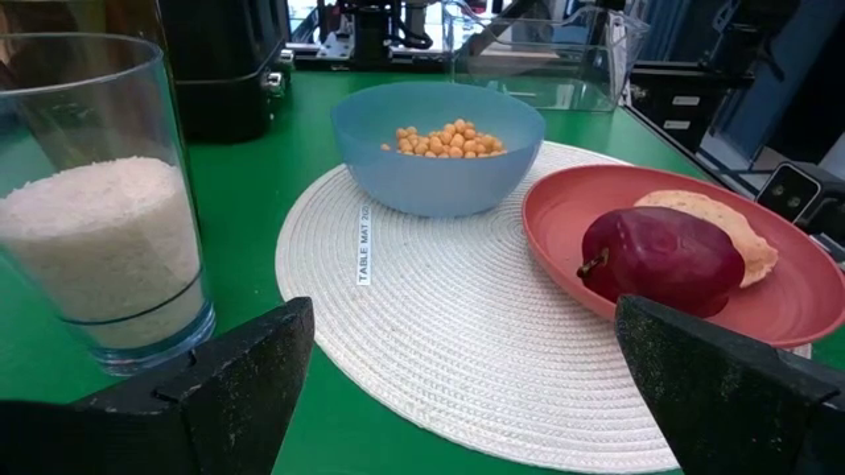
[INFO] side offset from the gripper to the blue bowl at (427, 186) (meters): 0.01 left
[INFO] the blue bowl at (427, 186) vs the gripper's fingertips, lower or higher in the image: higher
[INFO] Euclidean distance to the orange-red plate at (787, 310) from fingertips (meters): 0.26
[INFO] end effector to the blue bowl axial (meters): 0.20
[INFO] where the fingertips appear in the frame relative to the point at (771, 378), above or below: above
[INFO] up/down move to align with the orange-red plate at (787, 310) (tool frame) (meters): 0.07 down
